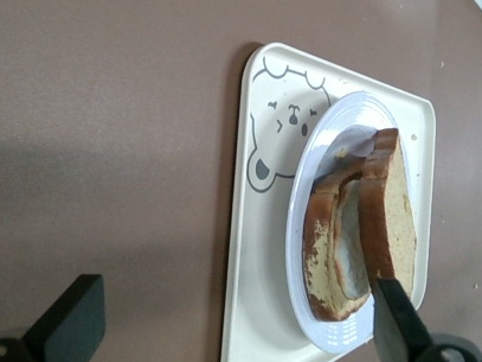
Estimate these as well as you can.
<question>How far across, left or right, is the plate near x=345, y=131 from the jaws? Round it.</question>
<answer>0.07 m to the right</answer>
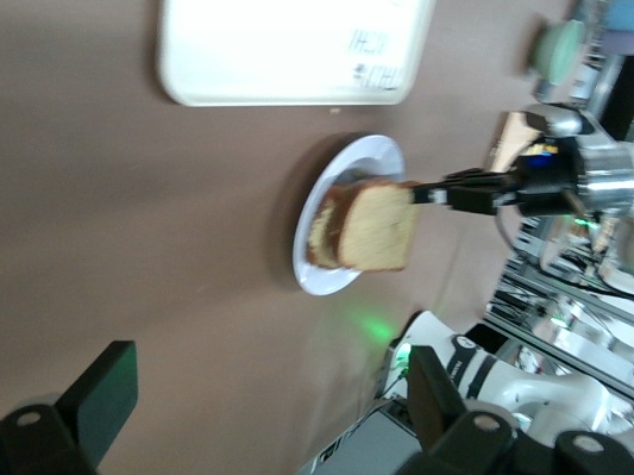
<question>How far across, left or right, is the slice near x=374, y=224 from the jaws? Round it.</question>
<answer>0.10 m to the right</answer>
